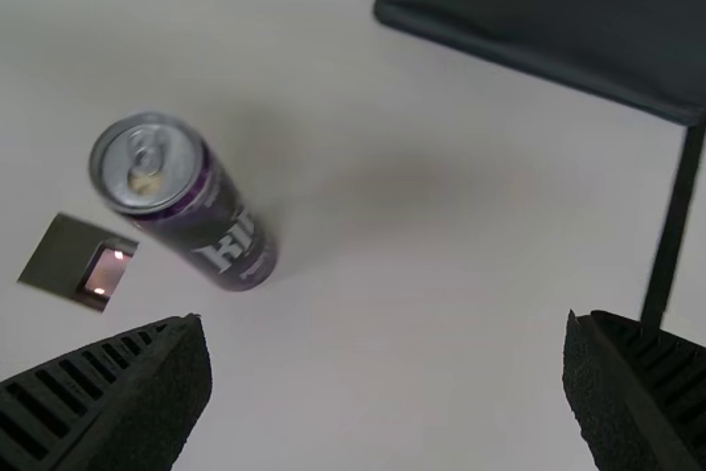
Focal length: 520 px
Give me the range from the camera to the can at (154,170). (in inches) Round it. ~10 in
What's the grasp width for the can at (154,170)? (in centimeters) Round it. ~5 cm
